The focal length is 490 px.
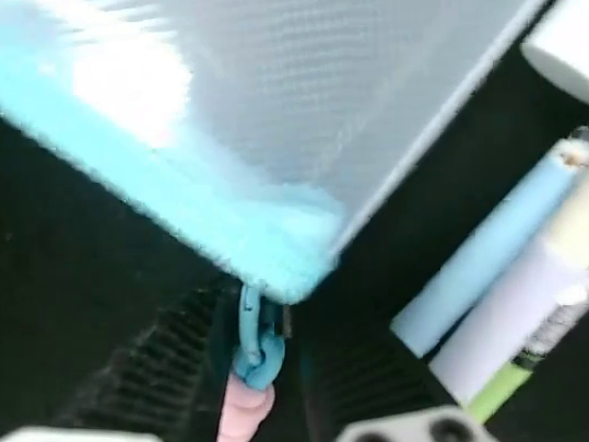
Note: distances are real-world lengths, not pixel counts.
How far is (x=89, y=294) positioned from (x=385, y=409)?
0.308ft

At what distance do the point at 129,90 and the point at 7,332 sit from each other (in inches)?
3.31

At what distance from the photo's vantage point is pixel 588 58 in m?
0.10

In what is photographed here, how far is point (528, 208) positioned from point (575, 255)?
14 mm

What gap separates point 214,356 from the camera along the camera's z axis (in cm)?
10.3

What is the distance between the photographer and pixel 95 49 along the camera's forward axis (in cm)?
11.6

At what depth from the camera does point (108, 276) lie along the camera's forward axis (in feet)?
0.46

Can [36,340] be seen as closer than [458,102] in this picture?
No

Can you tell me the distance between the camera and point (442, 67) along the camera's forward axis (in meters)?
0.11

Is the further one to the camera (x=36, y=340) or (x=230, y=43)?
(x=36, y=340)

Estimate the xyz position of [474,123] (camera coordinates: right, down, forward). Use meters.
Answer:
(0.042, -0.023, 0.116)

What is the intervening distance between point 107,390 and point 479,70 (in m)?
0.10

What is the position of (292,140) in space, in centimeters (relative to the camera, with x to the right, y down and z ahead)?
(-0.1, -2.0, 12.2)

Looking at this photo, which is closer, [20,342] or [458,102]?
[458,102]

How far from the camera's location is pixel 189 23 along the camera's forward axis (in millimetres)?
113

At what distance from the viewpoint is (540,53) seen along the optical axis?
0.10 metres

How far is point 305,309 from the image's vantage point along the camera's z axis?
0.12 meters

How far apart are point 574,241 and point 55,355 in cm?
14.5

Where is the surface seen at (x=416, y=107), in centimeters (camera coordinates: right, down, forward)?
(2.9, -2.7, 11.7)

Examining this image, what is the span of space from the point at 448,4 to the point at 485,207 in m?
0.05

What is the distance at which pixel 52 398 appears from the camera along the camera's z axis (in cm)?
15.8
